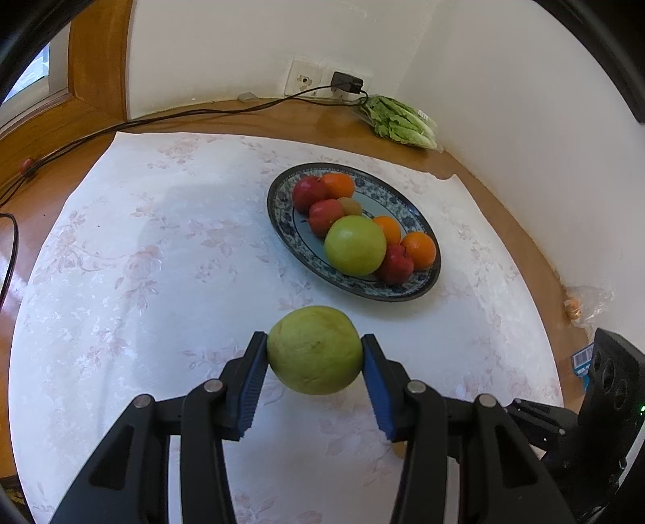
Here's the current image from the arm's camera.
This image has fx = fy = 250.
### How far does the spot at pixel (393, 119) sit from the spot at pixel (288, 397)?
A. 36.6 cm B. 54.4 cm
B

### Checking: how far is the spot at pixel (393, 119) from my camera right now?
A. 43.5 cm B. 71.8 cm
A

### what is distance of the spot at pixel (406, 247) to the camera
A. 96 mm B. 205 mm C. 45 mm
B

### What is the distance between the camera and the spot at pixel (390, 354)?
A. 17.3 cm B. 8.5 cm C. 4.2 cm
A

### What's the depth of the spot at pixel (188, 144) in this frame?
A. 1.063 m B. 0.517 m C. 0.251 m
C

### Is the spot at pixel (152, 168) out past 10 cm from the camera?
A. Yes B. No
A

